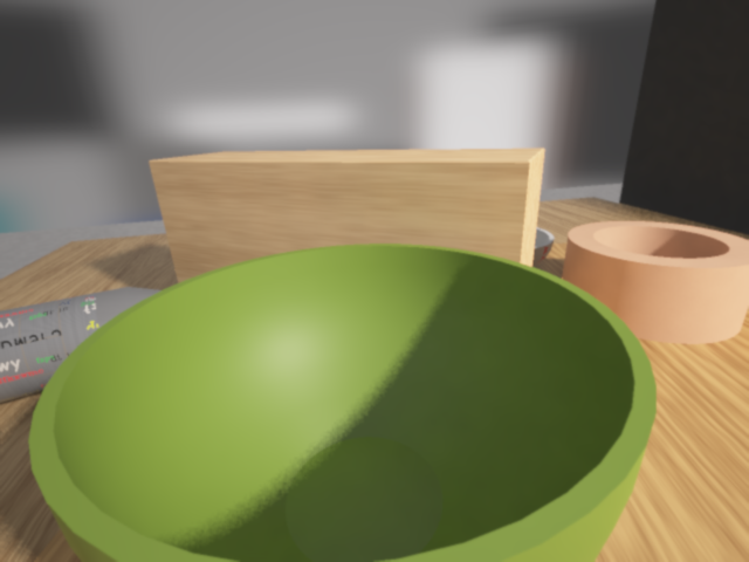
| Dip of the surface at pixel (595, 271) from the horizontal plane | 90° |
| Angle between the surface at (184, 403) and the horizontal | 64° |
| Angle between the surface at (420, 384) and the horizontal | 42° |
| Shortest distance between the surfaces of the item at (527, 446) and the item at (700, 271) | 118 mm |
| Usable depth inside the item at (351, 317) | 73 mm |
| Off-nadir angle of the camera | 68° |
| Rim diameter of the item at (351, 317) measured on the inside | 147 mm |
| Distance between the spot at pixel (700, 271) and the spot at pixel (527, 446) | 165 mm |
